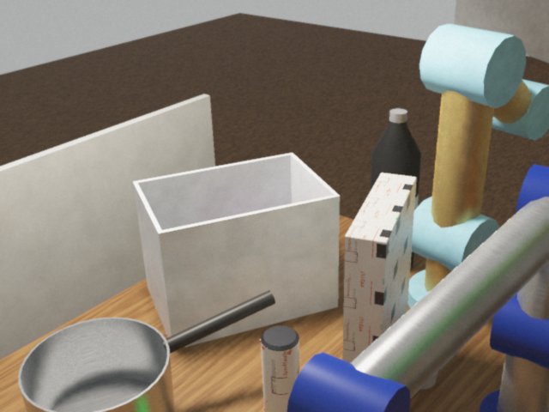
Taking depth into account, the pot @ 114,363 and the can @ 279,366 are 282 mm apart.
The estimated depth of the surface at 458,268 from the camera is 742 mm.
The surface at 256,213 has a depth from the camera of 1076 mm.
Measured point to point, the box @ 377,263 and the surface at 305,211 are 282 mm apart.
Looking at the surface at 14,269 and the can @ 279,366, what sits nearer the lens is the can @ 279,366.
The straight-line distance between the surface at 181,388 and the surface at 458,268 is 503 mm.
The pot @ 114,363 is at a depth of 1053 mm.
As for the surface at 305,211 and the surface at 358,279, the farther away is the surface at 305,211.
